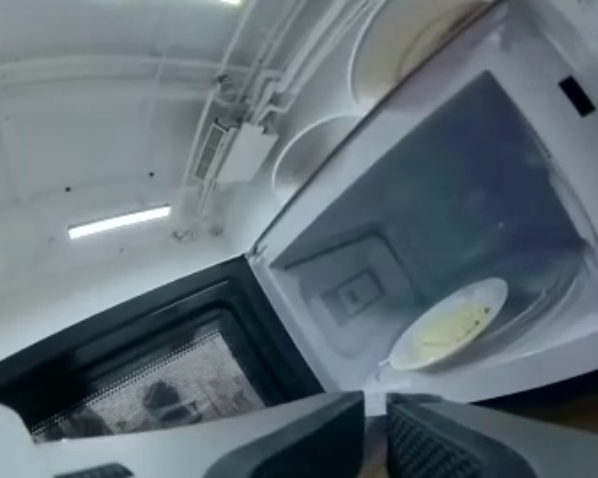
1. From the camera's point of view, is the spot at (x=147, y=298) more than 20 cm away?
yes
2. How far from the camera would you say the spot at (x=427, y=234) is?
42 cm
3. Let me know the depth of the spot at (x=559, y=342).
11 cm
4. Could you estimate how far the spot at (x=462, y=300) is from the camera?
25 cm
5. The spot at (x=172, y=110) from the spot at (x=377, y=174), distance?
324 cm
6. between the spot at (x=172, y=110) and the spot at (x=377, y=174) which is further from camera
the spot at (x=172, y=110)
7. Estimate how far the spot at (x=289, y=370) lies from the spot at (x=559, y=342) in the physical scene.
25 cm
